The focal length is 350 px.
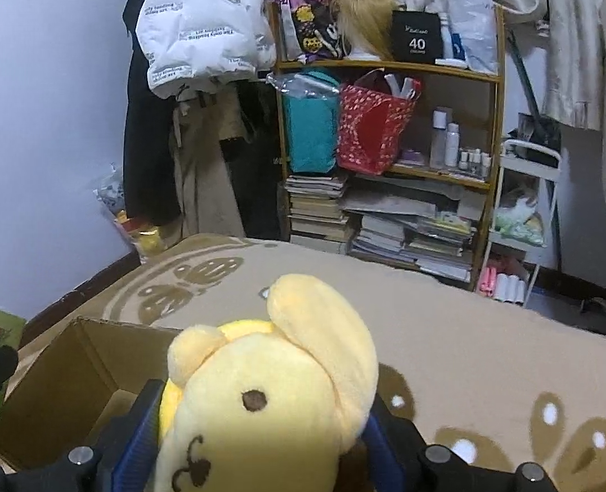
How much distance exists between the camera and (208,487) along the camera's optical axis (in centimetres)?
6.8

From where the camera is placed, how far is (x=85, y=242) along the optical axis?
1.106 metres

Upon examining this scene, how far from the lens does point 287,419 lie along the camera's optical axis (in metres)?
0.078

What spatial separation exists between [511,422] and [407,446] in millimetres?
292

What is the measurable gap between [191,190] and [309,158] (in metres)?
0.415

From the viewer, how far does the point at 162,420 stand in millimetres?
87

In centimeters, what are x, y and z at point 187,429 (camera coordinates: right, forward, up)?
(-2.9, 7.7, -4.7)

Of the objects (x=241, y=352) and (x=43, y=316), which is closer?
(x=241, y=352)

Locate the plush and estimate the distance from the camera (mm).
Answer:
[260, 429], 76 mm

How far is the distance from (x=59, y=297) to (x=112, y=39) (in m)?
0.998

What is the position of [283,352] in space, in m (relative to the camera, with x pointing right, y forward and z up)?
(-0.005, 0.090, -0.028)

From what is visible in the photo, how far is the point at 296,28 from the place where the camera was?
2.955ft

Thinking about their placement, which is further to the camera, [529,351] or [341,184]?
[341,184]

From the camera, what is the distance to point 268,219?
1.264 meters

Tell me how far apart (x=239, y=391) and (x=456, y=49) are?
1069 mm

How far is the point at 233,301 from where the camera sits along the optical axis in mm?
450

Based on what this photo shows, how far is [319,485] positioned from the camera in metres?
0.074

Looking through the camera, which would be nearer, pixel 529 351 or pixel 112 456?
pixel 112 456
